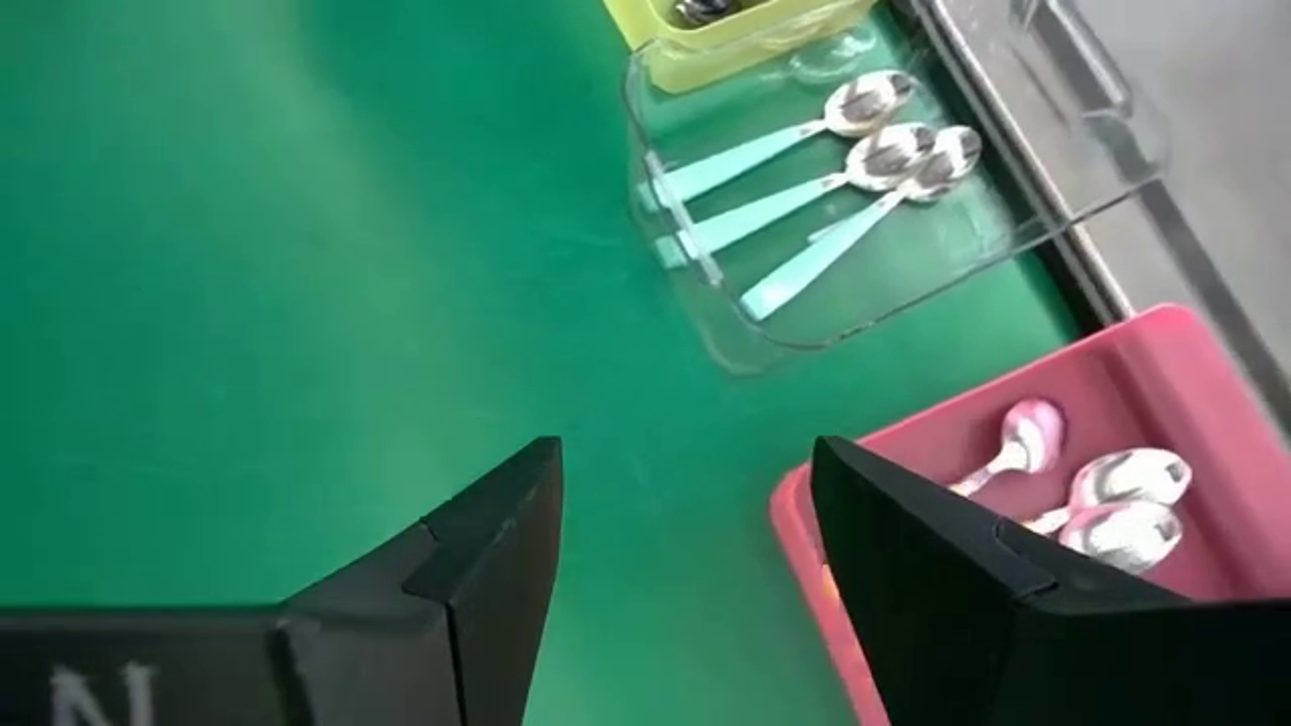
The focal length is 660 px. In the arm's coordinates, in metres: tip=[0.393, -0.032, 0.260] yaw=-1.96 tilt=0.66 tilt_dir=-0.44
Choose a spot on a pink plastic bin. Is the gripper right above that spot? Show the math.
Pink plastic bin: at (1130, 394)
Spot straight below the gripper: (640, 530)
Offset right in the picture ≈ 0.304 m
Offset up in the picture ≈ 0.084 m
Picture right, in the arm's axes = (cos(yaw), sin(yaw)) = (cos(-1.96), sin(-1.96)) = (-0.379, -0.925)
Picture up, in the arm's axes = (-sin(yaw), cos(yaw)) = (0.925, -0.379)
Move = offset right * picture right + offset up * picture up = 0.304 * (-0.379, -0.925) + 0.084 * (0.925, -0.379) = (-0.038, -0.313) m
Goal = tip + move = (0.393, -0.032) + (-0.038, -0.313) = (0.355, -0.345) m
Length of the move = sqrt((-0.038)^2 + (-0.313)^2) = 0.315 m
Lined up (within 0.02 m)? 0.315 >= 0.02, so no
